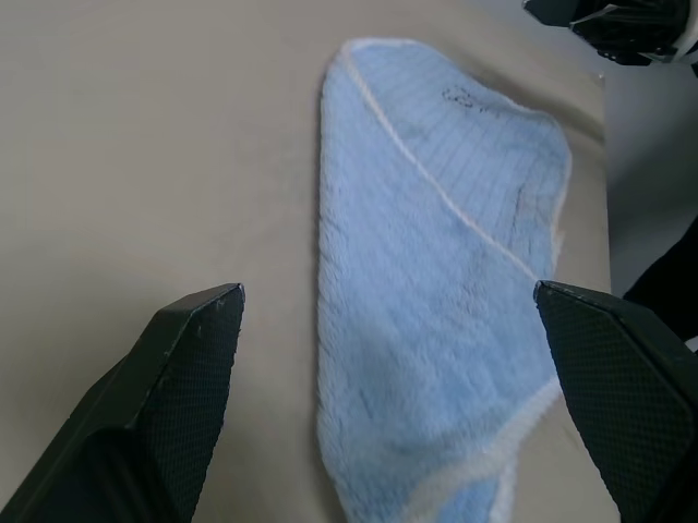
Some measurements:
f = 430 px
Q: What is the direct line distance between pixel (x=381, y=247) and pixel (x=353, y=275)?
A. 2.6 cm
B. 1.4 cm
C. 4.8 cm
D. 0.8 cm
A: A
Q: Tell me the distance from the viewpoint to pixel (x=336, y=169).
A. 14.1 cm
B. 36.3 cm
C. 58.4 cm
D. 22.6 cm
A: D
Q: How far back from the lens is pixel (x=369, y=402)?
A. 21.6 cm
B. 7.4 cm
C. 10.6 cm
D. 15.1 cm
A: D
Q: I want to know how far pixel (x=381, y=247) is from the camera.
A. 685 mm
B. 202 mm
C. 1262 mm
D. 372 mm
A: B
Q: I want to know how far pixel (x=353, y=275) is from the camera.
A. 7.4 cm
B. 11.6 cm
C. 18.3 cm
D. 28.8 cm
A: C
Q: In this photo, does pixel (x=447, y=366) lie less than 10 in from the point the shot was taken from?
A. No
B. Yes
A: B
